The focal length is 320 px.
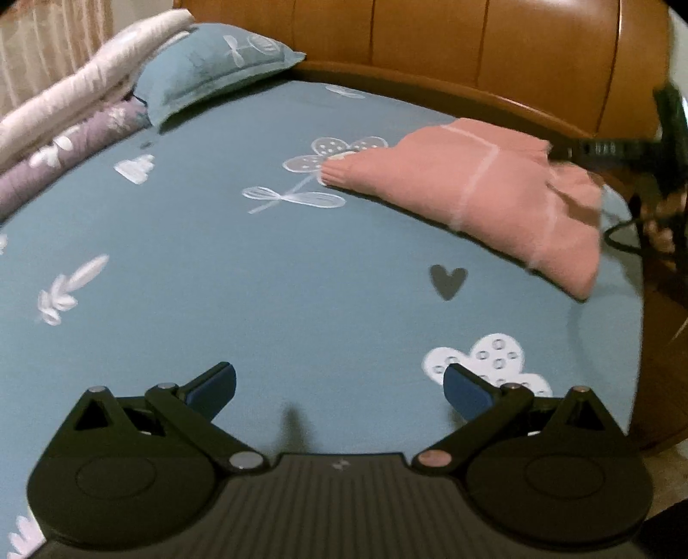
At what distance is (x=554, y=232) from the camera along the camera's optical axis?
0.256m

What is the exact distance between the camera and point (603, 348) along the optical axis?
0.221 metres

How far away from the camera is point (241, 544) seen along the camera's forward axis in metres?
0.037

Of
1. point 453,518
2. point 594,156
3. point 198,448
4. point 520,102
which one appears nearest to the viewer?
point 453,518

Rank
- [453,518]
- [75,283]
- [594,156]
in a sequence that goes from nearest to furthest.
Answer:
[453,518], [594,156], [75,283]

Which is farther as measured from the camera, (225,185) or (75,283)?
(225,185)

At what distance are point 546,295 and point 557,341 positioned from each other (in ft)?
0.169

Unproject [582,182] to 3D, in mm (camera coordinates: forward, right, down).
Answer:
(316, 319, -142)

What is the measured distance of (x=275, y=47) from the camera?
25.59 inches

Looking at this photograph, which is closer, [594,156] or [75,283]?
[594,156]

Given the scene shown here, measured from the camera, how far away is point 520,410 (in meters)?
0.079

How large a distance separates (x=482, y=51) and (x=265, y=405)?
2.193 ft

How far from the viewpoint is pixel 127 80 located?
1.743ft

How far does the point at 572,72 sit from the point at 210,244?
644mm

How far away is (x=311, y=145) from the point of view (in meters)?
0.458

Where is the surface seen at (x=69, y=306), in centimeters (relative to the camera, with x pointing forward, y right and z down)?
(25.4, -29.7, 1.9)

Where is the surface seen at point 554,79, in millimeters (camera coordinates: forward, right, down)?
(385, 384, -379)

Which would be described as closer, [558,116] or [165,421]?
[165,421]

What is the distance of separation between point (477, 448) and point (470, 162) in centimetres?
32.4

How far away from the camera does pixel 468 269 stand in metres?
0.283

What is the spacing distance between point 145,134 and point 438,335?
0.725m

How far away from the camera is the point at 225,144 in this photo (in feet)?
1.552

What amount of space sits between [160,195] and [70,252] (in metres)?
0.154
